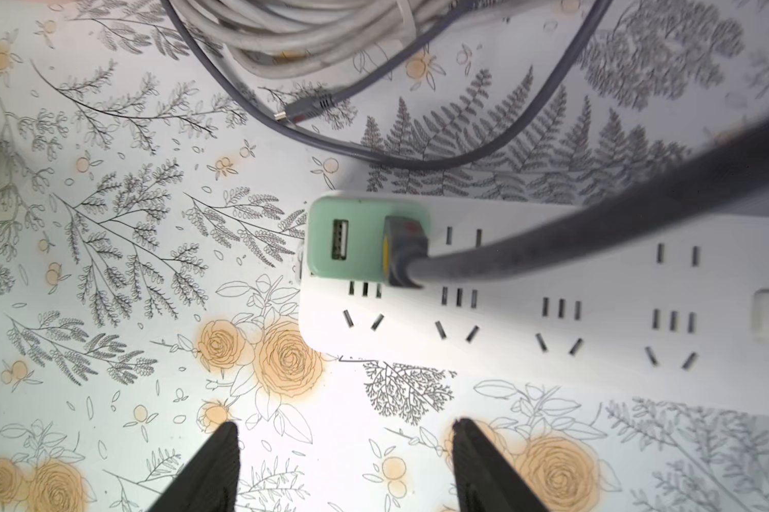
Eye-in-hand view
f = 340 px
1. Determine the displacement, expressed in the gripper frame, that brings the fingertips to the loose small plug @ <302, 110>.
The hand-frame displacement from the fingertips to the loose small plug @ <302, 110> is 0.023m to the left, 0.066m up and 0.133m forward.
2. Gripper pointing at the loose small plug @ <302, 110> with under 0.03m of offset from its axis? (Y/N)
N
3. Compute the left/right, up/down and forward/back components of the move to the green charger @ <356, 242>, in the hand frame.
0.005m to the right, 0.021m up and 0.073m forward from the fingertips.
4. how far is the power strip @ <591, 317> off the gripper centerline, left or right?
Roughly 0.104m to the right.
